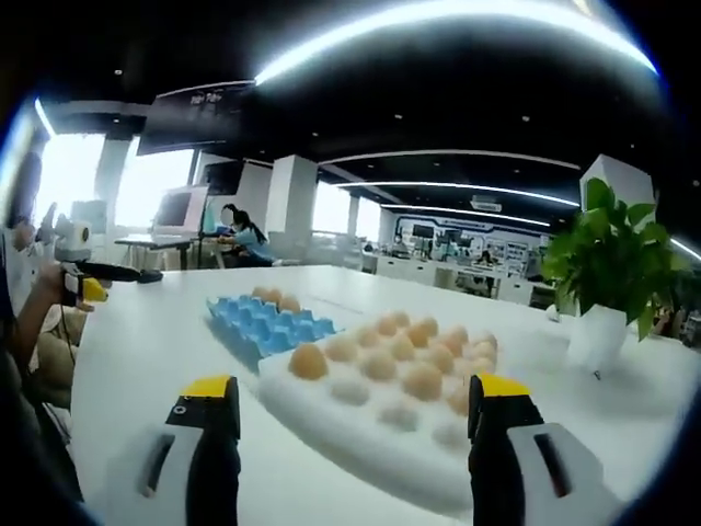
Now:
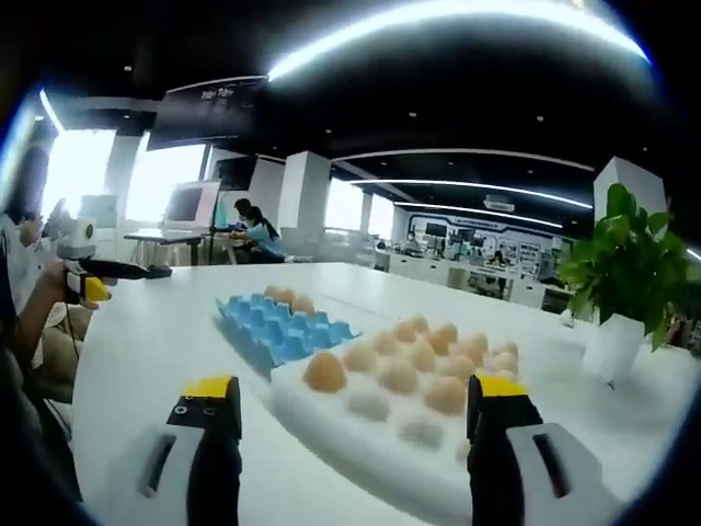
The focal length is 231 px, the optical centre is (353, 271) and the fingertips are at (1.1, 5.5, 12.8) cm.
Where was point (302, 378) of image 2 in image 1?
[287, 368]
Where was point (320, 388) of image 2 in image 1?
[304, 376]
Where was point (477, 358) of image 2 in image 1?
[456, 349]
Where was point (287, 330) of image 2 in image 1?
[274, 327]
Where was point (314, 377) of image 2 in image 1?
[298, 366]
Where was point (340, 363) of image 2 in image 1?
[322, 354]
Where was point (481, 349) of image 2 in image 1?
[461, 340]
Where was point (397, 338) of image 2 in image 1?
[378, 331]
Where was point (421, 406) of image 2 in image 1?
[399, 392]
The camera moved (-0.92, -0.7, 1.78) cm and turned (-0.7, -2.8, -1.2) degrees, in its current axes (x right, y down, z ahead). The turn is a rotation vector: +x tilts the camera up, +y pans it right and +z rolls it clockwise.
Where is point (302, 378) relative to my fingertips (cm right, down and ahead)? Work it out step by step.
Same point in image 1: (287, 368)
Lens distortion: small
With the camera's turn undone = (287, 368) rotated by (0.7, 2.8, 1.2) degrees = (297, 362)
Disparity in y = 362 - 378 = -16 px
Pixels from centre = 362 - 271 = 91 px
Depth = (focal length * move down - pixels from centre * move ahead) / disparity = (231 * (-0.7) - 91 * 1.78) / (-16) = (-161.7 - 161.98) / (-16) = -323.68 / (-16) = 20.2 cm
Right of the camera ≈ -4.9 cm
Down from the camera ≈ 10.3 cm
From the fingertips = (right, down, depth) - fingertips = (-4.9, 10.3, 20.2) - (1.1, 5.5, 12.8) = (-6.0, 4.8, 7.4) cm
Between the fingers? no
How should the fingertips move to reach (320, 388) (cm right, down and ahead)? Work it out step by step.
Same point in image 1: (304, 376)
Lens distortion: too large to triangulate
Depth by eye ≈ 18.5 cm
Right of the camera ≈ -3.0 cm
Down from the camera ≈ 10.4 cm
From the fingertips = (right, down, depth) - fingertips = (-3.0, 10.4, 18.5) - (1.1, 5.5, 12.8) = (-4.1, 4.9, 5.7) cm
Between the fingers? no
